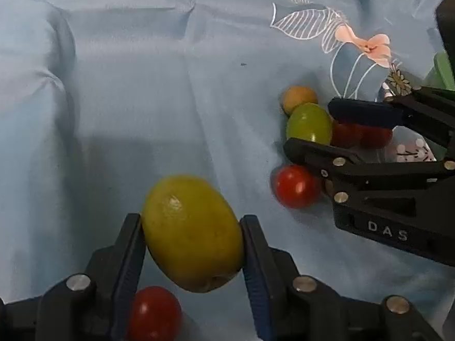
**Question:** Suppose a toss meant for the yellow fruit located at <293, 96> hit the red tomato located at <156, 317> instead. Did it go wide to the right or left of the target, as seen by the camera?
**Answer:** left

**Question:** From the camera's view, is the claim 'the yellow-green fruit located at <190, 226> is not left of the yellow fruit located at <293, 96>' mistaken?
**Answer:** yes

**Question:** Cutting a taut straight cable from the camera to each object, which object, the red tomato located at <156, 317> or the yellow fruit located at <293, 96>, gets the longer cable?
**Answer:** the yellow fruit

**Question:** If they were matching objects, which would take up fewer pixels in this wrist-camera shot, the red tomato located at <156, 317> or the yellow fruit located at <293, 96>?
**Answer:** the yellow fruit

